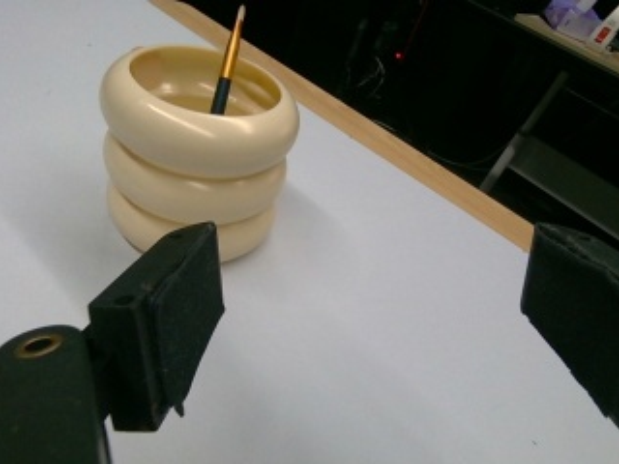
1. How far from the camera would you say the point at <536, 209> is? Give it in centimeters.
185.4cm
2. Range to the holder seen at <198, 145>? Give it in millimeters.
199mm
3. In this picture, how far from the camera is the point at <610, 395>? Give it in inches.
2.8in
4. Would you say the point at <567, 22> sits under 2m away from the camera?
yes
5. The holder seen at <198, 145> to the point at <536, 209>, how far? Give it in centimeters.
198.2cm
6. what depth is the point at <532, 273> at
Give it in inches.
3.6in
